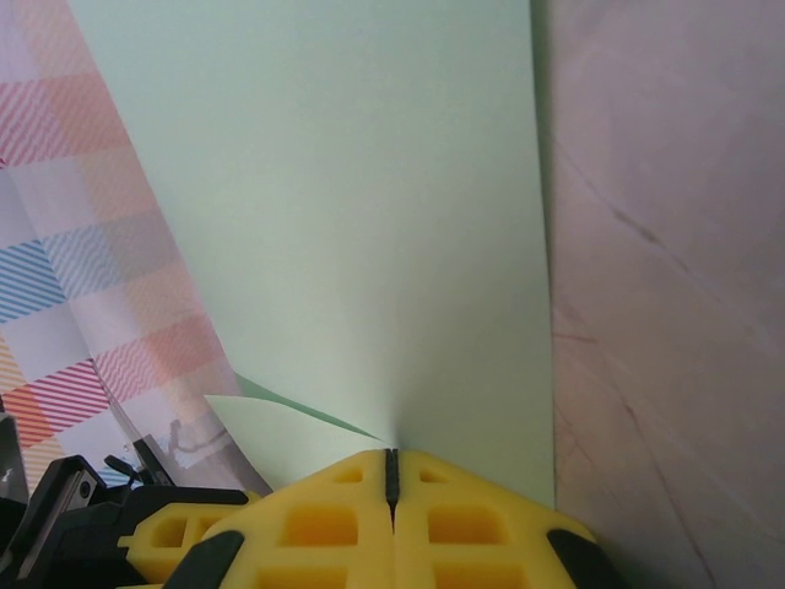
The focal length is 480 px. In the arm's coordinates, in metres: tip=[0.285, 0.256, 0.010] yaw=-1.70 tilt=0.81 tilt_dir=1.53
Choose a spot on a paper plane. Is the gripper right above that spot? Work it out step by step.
Paper plane: pixel (368, 209)
Going straight down, the gripper lands at: (408, 467)
Error right in the image ≈ -0.009 m
Error up in the image ≈ 0.051 m
Image right, in the arm's axes = (cos(yaw), sin(yaw)) = (cos(-1.70), sin(-1.70)) = (-0.129, -0.992)
Image up, in the arm's axes = (-sin(yaw), cos(yaw)) = (0.992, -0.129)
Move = error right * image right + error up * image up = -0.009 * (-0.129, -0.992) + 0.051 * (0.992, -0.129) = (0.052, 0.002) m
New position = tip + move = (0.285, 0.256) + (0.052, 0.002) = (0.337, 0.258) m
Length of the move = sqrt(0.052^2 + 0.002^2) = 0.052 m
Lined up (within 0.02 m)? 0.052 >= 0.02, so no
